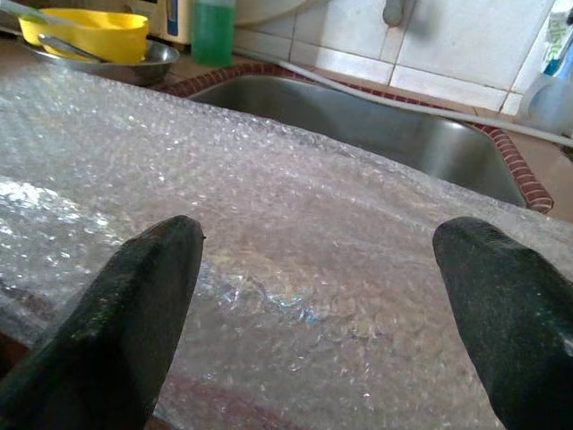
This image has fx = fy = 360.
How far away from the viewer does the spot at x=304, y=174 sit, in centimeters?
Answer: 24.6 centimeters
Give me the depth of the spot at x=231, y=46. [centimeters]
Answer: 55.4 centimeters
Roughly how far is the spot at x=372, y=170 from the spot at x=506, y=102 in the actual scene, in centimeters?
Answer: 49.6 centimeters
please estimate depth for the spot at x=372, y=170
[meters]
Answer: 0.267 meters
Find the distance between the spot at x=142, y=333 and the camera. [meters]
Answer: 0.064 meters
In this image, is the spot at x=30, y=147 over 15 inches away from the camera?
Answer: No
